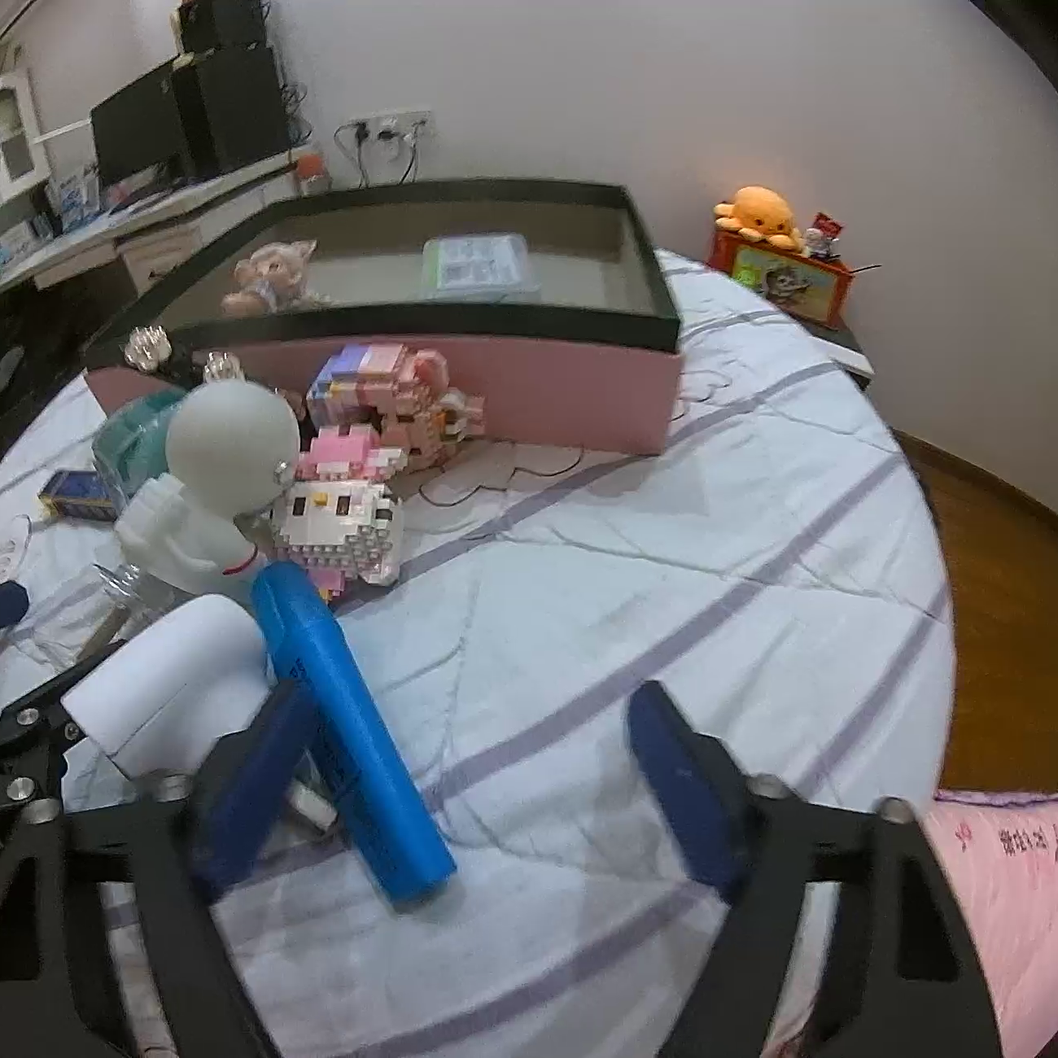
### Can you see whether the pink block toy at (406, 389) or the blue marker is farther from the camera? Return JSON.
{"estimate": "pink block toy"}

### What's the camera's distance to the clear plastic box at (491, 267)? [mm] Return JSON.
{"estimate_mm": 220}

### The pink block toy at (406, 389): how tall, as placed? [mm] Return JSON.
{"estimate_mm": 45}

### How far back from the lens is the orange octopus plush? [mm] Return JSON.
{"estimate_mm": 736}

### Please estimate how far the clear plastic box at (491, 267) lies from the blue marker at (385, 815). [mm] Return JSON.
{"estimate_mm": 236}

